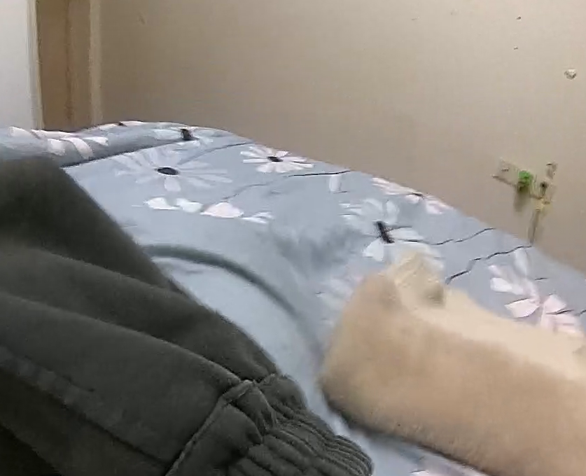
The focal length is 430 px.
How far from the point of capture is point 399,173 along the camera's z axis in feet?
6.150

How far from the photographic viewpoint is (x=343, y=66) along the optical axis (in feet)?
6.087

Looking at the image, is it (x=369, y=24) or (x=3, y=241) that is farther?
(x=369, y=24)

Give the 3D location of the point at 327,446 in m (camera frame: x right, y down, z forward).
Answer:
(0.010, 0.049, 0.094)

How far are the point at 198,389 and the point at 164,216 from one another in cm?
34.4

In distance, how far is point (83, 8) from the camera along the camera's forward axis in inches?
95.13

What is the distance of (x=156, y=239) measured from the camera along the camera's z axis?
374 millimetres

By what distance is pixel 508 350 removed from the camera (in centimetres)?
36.2

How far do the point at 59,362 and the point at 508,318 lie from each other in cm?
52.0

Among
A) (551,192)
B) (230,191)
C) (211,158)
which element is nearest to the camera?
(230,191)

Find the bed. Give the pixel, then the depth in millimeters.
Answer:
(264,204), 667 millimeters

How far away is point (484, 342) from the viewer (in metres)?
0.365

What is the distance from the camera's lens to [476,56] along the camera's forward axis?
5.011ft

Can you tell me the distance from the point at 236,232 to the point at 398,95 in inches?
62.16

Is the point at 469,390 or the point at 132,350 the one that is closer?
the point at 132,350

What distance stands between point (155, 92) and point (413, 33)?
1.583m

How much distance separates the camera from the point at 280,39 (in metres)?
1.966

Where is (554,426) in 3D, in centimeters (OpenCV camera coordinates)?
(22.8, 13.2, 28.8)
